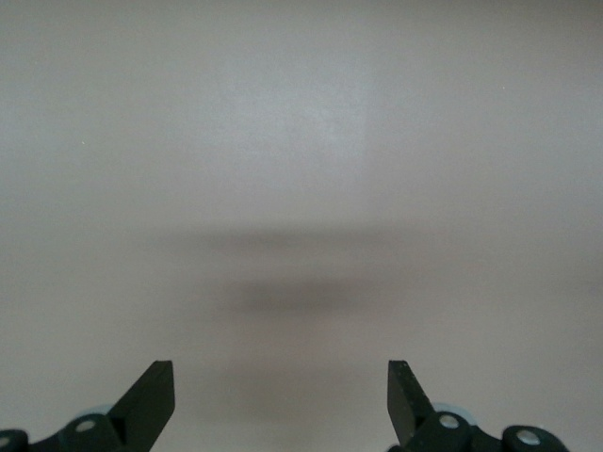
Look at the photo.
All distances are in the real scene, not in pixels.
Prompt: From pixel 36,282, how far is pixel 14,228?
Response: approx. 8.0 centimeters

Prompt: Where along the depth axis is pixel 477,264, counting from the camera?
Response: approx. 51.9 centimeters

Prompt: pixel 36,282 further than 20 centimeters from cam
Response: yes

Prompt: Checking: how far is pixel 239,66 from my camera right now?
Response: approx. 47.2 centimeters

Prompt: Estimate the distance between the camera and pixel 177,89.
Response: approx. 47.6 centimeters

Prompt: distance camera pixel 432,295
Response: approx. 52.6 centimeters

